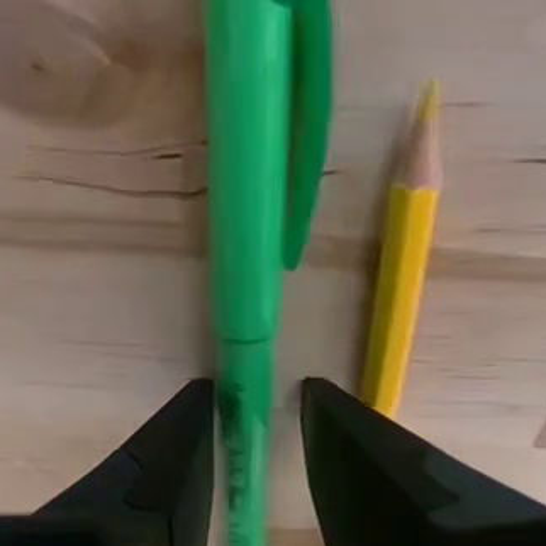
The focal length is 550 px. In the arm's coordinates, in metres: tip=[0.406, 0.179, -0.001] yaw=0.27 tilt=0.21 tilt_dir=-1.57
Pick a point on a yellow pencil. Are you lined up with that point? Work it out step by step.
Yellow pencil: at (414, 189)
Where the gripper would land: (264, 401)
Offset right in the image ≈ 0.021 m
Offset up in the image ≈ 0.044 m
Image right, in the arm's axes = (cos(yaw), sin(yaw)) = (cos(0.27), sin(0.27)) = (0.964, 0.267)
Image up, in the arm's axes = (-sin(yaw), cos(yaw)) = (-0.267, 0.964)
Move = offset right × image right + offset up × image up = 0.021 × (0.964, 0.267) + 0.044 × (-0.267, 0.964) = (0.008, 0.048) m
Target = tip + move = (0.406, 0.179) + (0.008, 0.048) = (0.414, 0.227) m
Length of the move = √(0.008² + 0.048²) = 0.049 m
Lined up (within 0.02 m)? 0.049 ≥ 0.02, so no
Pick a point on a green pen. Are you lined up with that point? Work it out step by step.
Green pen: at (267, 34)
Where the gripper would land: (264, 401)
Offset right in the image ≈ -0.004 m
Offset up in the image ≈ 0.065 m
Image right, in the arm's axes = (cos(yaw), sin(yaw)) = (cos(0.27), sin(0.27)) = (0.964, 0.267)
Image up, in the arm's axes = (-sin(yaw), cos(yaw)) = (-0.267, 0.964)
Move = offset right × image right + offset up × image up = -0.004 × (0.964, 0.267) + 0.065 × (-0.267, 0.964) = (-0.021, 0.062) m
Target = tip + move = (0.406, 0.179) + (-0.021, 0.062) = (0.385, 0.241) m
Length of the move = √((-0.021)² + 0.062²) = 0.065 m
Lined up (within 0.02 m)? 0.065 ≥ 0.02, so no
